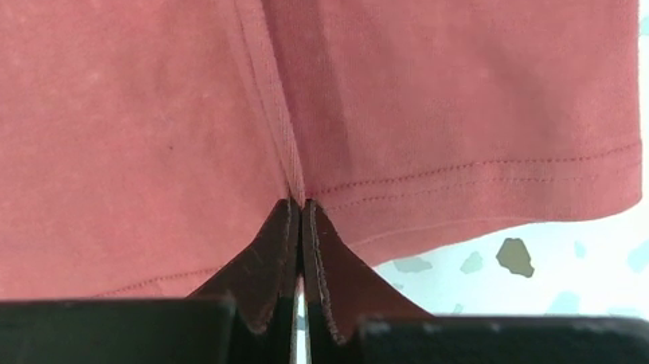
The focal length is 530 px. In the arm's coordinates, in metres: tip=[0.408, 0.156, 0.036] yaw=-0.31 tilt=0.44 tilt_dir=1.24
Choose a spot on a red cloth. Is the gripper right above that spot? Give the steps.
Red cloth: pixel (147, 30)
Where the gripper would land: (300, 195)
Error right in the picture ~ -0.044 m
Error up in the picture ~ 0.046 m
Picture right, in the arm's axes = (cos(yaw), sin(yaw)) = (cos(-0.31), sin(-0.31)) = (0.952, -0.305)
Picture up, in the arm's axes = (-sin(yaw), cos(yaw)) = (0.305, 0.952)
Move = error right * picture right + error up * picture up = -0.044 * (0.952, -0.305) + 0.046 * (0.305, 0.952) = (-0.028, 0.057) m
New position = tip + move = (0.408, 0.156) + (-0.028, 0.057) = (0.380, 0.213) m
Length of the move = sqrt((-0.028)**2 + 0.057**2) = 0.064 m
Lined up (within 0.02 m)? 0.064 >= 0.02, so no
